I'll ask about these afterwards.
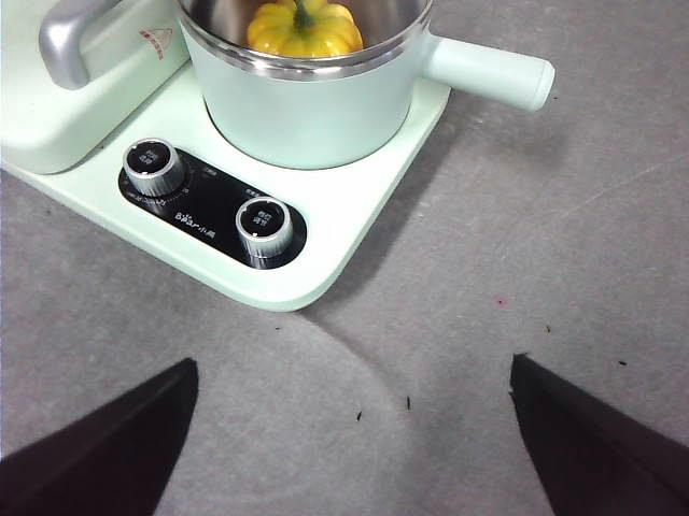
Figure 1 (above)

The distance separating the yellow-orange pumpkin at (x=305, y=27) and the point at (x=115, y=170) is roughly 15.8 centimeters.
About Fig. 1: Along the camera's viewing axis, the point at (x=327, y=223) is 31.6 centimeters out.
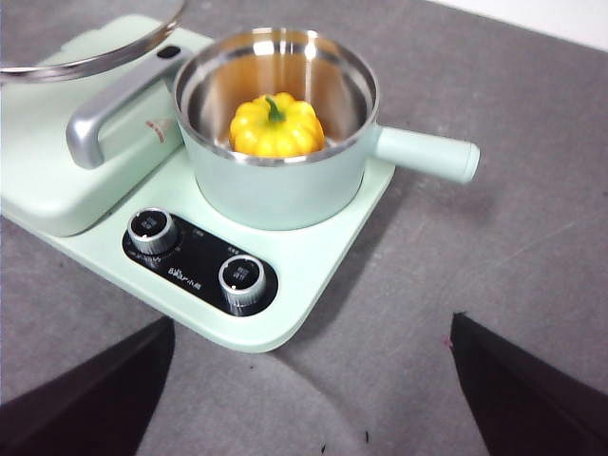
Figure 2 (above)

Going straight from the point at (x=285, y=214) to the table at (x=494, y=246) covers 21.8 centimeters.
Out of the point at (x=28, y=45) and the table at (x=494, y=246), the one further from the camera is the point at (x=28, y=45).
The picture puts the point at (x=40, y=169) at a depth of 33.9 centimeters.
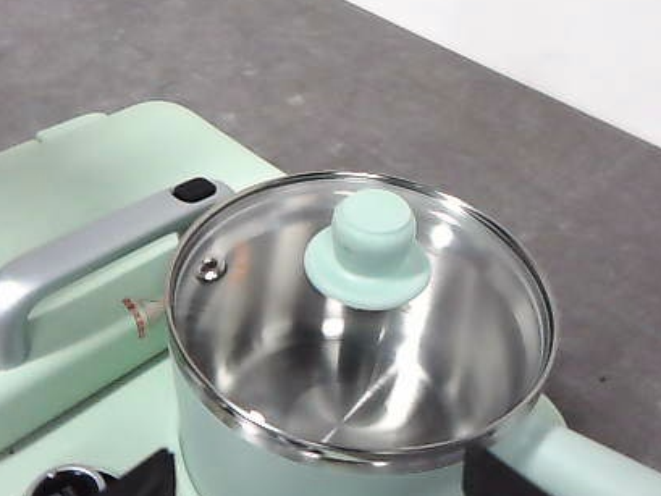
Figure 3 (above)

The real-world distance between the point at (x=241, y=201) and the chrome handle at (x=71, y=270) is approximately 8.1 centimeters.
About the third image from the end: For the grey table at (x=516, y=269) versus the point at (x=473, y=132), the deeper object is the point at (x=473, y=132).
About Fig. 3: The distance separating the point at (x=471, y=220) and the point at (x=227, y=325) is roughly 11.8 centimeters.
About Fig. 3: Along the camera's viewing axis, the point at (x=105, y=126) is 47.4 centimeters out.
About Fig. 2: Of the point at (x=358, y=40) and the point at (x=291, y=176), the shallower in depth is the point at (x=291, y=176).
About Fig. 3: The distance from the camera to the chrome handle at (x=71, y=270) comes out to 32.0 centimeters.
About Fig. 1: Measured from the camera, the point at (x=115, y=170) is 32.5 centimeters away.
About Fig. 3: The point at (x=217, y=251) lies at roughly 31.5 centimeters from the camera.
